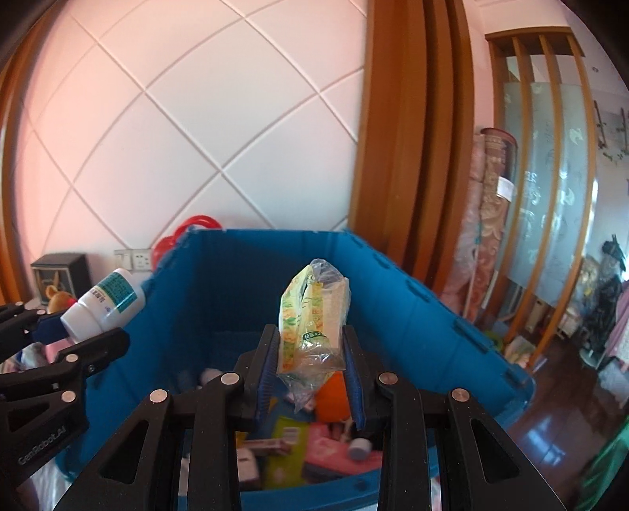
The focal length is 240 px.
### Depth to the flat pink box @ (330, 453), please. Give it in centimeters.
23.5 cm

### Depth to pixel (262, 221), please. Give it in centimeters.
80.0 cm

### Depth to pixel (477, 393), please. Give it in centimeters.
19.8 cm

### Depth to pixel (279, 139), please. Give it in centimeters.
72.2 cm

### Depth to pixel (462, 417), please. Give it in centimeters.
5.1 cm

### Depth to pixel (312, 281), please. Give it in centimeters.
13.5 cm

